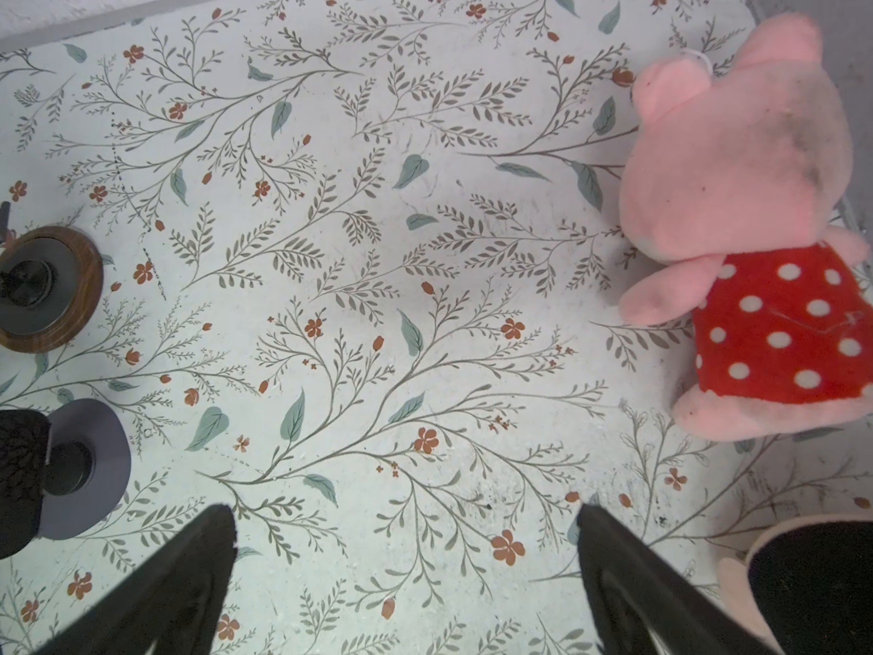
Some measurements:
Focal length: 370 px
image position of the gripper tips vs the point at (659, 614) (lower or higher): higher
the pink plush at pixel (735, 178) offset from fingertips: 161 millimetres right; 64 millimetres up; 122 millimetres forward
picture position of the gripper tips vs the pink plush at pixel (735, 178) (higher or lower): lower
